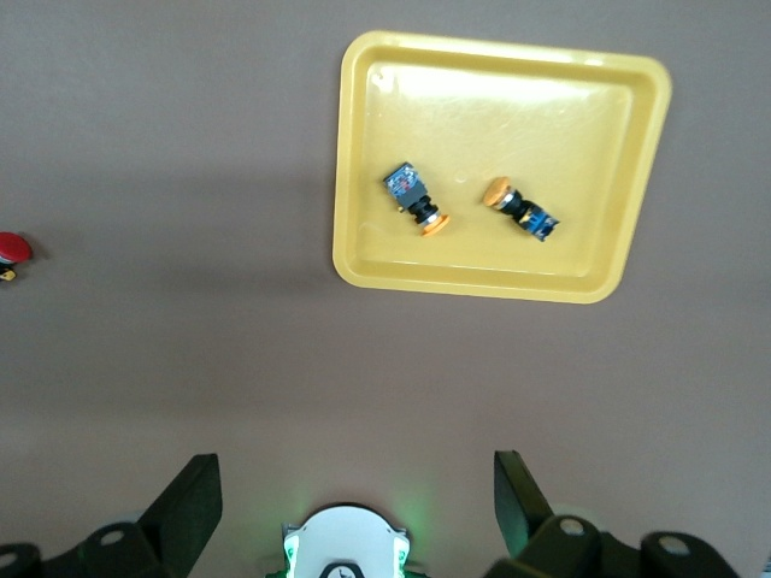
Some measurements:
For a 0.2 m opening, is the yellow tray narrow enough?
No

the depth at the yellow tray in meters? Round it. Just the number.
0.50

